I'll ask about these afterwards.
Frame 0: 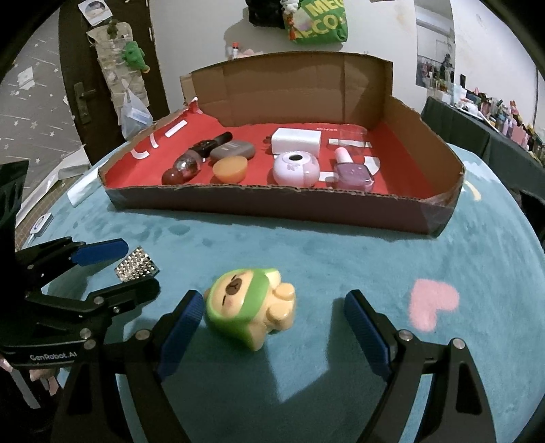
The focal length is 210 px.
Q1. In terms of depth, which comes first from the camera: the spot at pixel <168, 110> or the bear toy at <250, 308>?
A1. The bear toy at <250, 308>.

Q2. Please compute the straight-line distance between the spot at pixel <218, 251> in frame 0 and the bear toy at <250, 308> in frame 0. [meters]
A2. 0.076 metres.

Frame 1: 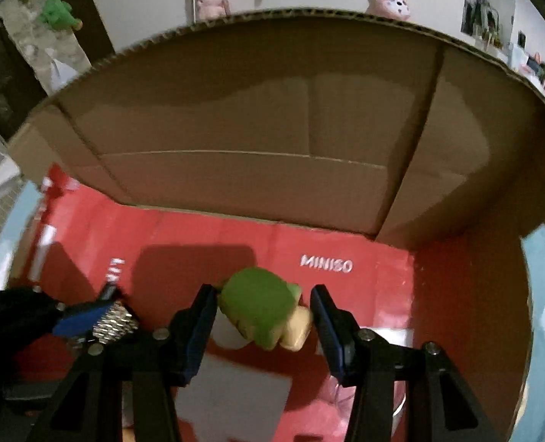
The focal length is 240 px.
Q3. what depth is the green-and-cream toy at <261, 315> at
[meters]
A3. 0.093 metres.

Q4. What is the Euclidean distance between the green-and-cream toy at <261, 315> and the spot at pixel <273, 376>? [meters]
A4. 0.042 metres.

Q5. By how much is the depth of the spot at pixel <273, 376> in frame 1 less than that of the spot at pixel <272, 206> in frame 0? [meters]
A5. 0.057 metres.

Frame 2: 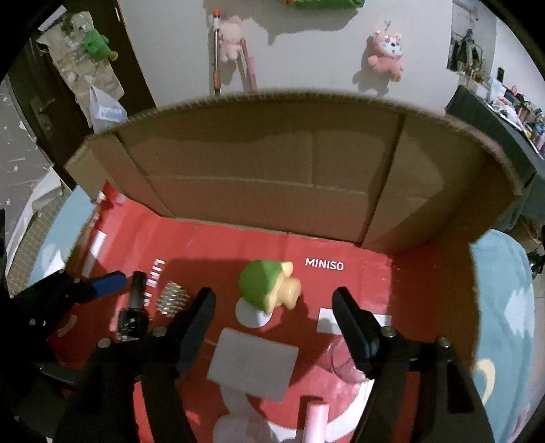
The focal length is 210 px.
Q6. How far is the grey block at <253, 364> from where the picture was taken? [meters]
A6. 0.126 metres.

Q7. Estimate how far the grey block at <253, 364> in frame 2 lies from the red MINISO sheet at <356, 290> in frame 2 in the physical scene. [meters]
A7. 0.106 metres.

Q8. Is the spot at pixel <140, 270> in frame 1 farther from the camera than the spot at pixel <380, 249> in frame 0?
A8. Yes.

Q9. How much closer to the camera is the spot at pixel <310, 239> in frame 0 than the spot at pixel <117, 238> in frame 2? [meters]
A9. 0.041 metres.

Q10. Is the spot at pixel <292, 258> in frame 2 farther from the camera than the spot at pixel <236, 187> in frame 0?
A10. Yes.

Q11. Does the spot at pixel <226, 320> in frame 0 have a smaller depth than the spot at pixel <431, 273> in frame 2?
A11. Yes.

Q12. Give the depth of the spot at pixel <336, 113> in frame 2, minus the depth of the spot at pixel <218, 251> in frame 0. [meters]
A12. -0.069 metres.

